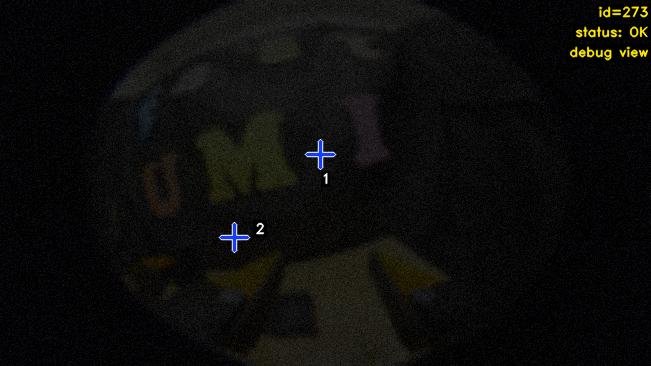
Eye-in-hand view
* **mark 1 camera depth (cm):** 55
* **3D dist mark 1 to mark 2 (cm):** 49
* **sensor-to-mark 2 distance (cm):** 54
